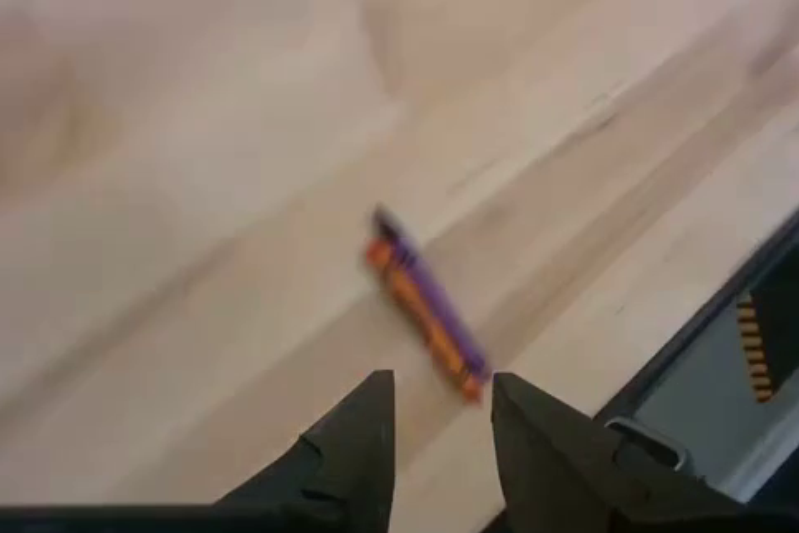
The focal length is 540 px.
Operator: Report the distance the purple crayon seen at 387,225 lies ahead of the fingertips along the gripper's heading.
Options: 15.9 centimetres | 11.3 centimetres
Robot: 11.3 centimetres
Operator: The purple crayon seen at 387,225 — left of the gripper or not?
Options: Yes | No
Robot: Yes
